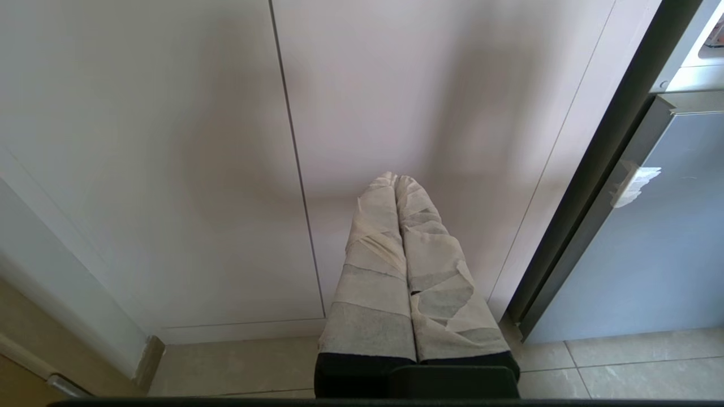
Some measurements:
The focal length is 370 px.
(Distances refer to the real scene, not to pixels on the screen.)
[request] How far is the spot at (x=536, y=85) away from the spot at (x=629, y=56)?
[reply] 5.5 inches
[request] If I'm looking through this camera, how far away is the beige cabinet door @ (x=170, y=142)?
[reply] 23.4 inches
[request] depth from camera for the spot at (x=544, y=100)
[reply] 23.4 inches
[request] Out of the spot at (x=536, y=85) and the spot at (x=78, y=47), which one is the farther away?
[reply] the spot at (x=536, y=85)
